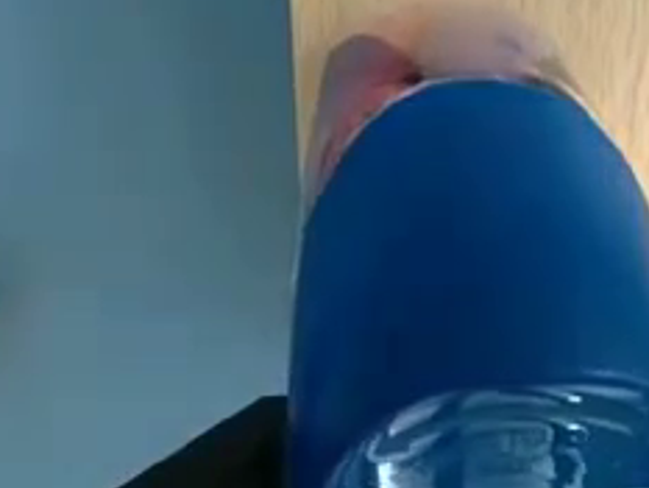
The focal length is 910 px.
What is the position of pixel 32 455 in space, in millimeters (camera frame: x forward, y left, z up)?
(245, 74, -55)

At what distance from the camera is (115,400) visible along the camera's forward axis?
0.237 metres

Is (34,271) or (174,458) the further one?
(34,271)

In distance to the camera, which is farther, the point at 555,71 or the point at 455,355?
the point at 555,71

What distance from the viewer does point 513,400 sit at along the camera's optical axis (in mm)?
76

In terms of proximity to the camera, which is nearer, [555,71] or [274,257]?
[555,71]

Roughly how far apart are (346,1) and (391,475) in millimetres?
98

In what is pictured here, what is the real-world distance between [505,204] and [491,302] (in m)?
0.012

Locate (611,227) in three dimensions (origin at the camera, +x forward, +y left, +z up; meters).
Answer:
(0.090, -0.029, 0.002)

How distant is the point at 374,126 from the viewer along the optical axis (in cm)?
10.3

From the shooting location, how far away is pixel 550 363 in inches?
3.01

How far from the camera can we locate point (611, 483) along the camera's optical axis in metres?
0.078

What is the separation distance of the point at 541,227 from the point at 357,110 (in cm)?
3.9

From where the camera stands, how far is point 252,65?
0.668 ft

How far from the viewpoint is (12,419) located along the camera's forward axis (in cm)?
24.0

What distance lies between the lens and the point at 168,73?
0.672 feet

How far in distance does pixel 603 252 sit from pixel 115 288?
0.520 feet

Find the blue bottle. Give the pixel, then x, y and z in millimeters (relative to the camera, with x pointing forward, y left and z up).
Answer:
(497, 467), at (78, -15, -20)
